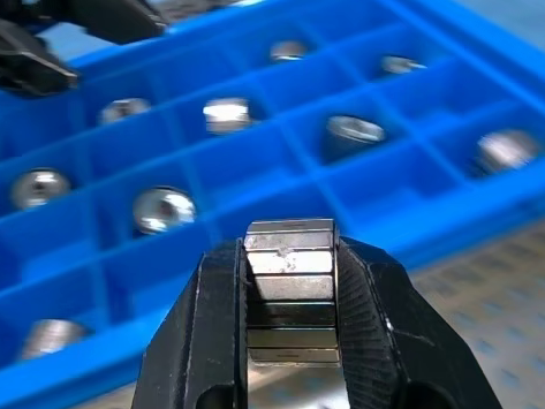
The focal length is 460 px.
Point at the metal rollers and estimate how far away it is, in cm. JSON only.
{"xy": [290, 280], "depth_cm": 9.1}
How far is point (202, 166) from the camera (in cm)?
23.0
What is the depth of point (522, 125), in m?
0.20
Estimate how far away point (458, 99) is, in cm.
23.7
